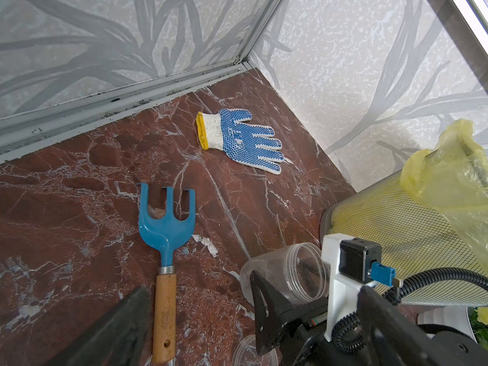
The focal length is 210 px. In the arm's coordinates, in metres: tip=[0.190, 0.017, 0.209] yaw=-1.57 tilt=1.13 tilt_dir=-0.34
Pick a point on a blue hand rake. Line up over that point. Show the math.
Blue hand rake: at (166, 227)
Where the gripper would land: (153, 309)
Offset right in the picture ≈ -0.009 m (as if seen from straight overhead; perspective puts the point's pixel right of the landing spot)
Offset up in the picture ≈ 0.083 m
Picture right, in the arm's axes = (cos(yaw), sin(yaw)) = (cos(-1.57), sin(-1.57)) = (0.001, -1.000)
Picture up, in the arm's axes = (-sin(yaw), cos(yaw)) = (1.000, 0.001)
Move = offset right × picture right + offset up × picture up = -0.009 × (0.001, -1.000) + 0.083 × (1.000, 0.001) = (0.083, 0.009) m
New position = tip + move = (0.190, 0.017) + (0.083, 0.009) = (0.273, 0.026) m
Length of the move = √(0.083² + 0.009²) = 0.083 m
Lined up before the move (within 0.02 m)? 0.083 ≥ 0.02, so no
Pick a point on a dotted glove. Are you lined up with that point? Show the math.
Dotted glove: at (243, 139)
Where the gripper would land: (153, 309)
Offset right in the picture ≈ 0.107 m
Offset up in the picture ≈ 0.295 m
Picture right, in the arm's axes = (cos(yaw), sin(yaw)) = (cos(-1.57), sin(-1.57)) = (0.001, -1.000)
Picture up, in the arm's axes = (-sin(yaw), cos(yaw)) = (1.000, 0.001)
Move = offset right × picture right + offset up × picture up = 0.107 × (0.001, -1.000) + 0.295 × (1.000, 0.001) = (0.295, -0.107) m
New position = tip + move = (0.190, 0.017) + (0.295, -0.107) = (0.485, -0.090) m
Length of the move = √(0.295² + (-0.107)²) = 0.314 m
Lined up (within 0.02 m)? 0.314 ≥ 0.02, so no
